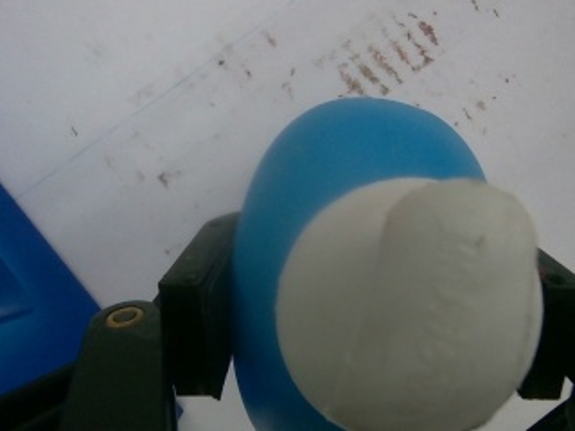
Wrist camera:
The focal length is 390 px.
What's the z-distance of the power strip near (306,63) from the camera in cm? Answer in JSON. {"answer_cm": null}
Find a white cap and give the pixel. Answer in JSON. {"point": [419, 297]}
The point at (44,196) is how far from the camera in cm? Answer in JSON. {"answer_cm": 23.6}
